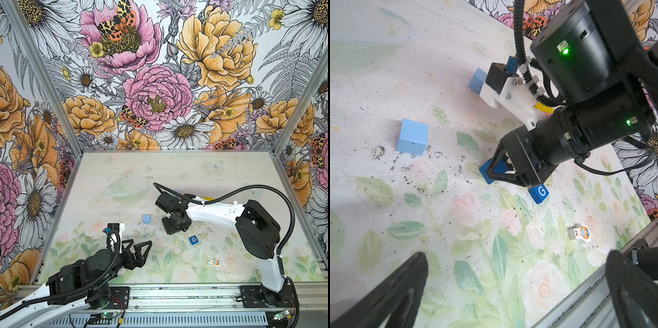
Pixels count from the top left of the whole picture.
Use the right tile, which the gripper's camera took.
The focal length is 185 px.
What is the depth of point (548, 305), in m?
0.27
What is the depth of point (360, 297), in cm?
16.6
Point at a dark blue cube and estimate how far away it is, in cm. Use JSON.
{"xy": [499, 166], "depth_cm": 29.3}
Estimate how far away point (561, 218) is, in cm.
36.9
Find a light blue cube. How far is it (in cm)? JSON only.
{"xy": [412, 141], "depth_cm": 22.6}
